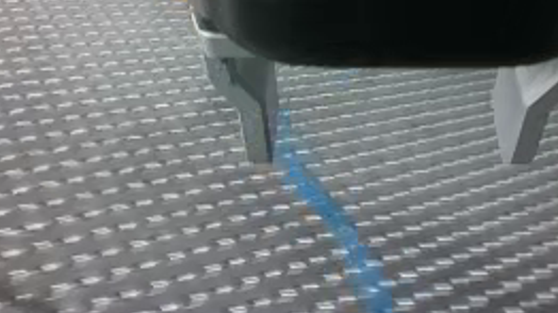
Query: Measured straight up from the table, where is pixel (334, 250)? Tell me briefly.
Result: Its height is 0.0 centimetres.
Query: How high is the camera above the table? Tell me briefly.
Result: The camera is at 26.0 centimetres.
